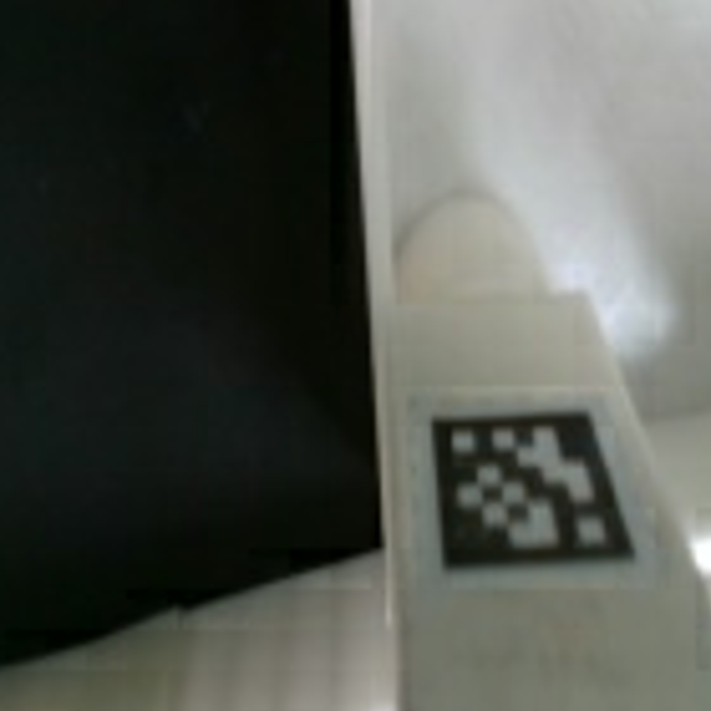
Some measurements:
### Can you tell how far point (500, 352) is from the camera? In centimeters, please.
about 11.2 centimeters

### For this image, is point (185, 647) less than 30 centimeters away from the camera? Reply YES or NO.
YES

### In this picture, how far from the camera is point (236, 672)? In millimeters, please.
about 150 millimeters

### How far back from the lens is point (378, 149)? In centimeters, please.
about 13.6 centimeters

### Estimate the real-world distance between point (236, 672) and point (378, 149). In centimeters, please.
about 6.1 centimeters

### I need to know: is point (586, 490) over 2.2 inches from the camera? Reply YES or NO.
YES

